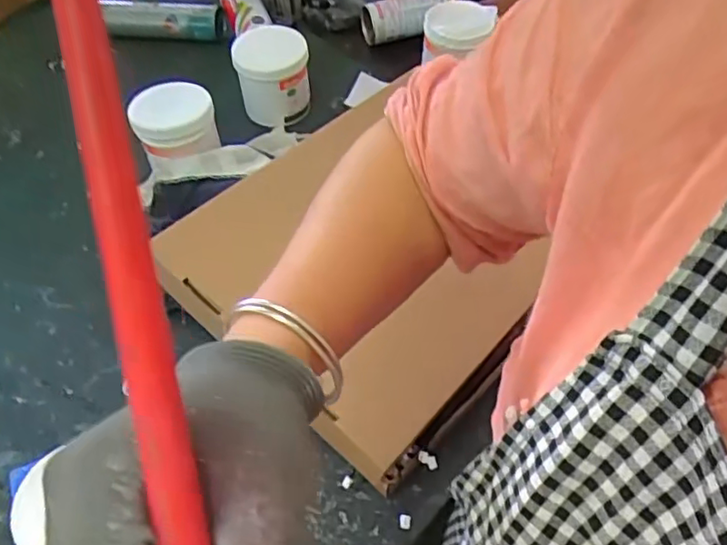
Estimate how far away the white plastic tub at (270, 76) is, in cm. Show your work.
Opposite edges: (270, 24), (270, 128)
Physical span ≈ 14.3 cm
Span in the image = 128 − 24 = 104 px
Focal length ≈ 620 px
Depth = focal length × physical span ÷ span in the image = 620 × 14.3 ÷ 104 = 85.2 cm
